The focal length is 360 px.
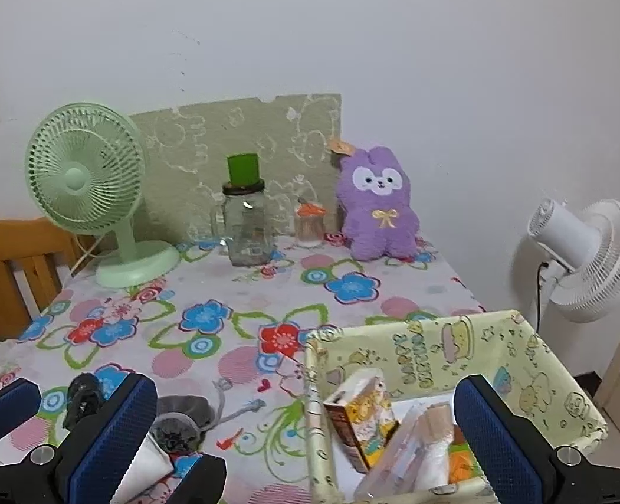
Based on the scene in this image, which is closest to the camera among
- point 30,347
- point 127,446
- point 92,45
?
point 127,446

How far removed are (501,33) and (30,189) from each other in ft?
3.117

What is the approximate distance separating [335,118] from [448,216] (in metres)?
0.325

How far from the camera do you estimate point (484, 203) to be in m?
0.758

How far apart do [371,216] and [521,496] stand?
569 millimetres

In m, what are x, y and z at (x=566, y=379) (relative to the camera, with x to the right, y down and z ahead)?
(0.191, 0.091, 0.208)

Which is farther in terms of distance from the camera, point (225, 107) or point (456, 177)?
point (456, 177)

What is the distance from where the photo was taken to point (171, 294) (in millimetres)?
546

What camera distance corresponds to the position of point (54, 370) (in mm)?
372

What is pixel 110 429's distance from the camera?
2.91 inches

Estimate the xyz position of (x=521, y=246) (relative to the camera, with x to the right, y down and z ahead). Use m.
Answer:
(0.534, -0.021, 0.807)

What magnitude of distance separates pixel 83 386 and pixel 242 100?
0.558 meters

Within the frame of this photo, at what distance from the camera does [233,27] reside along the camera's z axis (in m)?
0.586

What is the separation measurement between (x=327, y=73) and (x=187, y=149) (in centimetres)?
30.9

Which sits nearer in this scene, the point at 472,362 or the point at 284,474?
the point at 284,474

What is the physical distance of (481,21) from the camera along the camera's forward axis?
593 mm

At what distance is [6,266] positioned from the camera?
2.310 feet

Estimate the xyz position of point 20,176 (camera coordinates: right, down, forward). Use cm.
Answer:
(-67.6, -19.2, 64.3)

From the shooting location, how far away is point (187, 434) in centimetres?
26.9

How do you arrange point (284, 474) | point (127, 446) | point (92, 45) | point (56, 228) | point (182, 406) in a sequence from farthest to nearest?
point (56, 228), point (92, 45), point (182, 406), point (284, 474), point (127, 446)

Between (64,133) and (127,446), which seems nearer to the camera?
(127,446)

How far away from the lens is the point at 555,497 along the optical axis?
0.050 metres

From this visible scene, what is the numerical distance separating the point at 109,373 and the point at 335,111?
0.589 metres
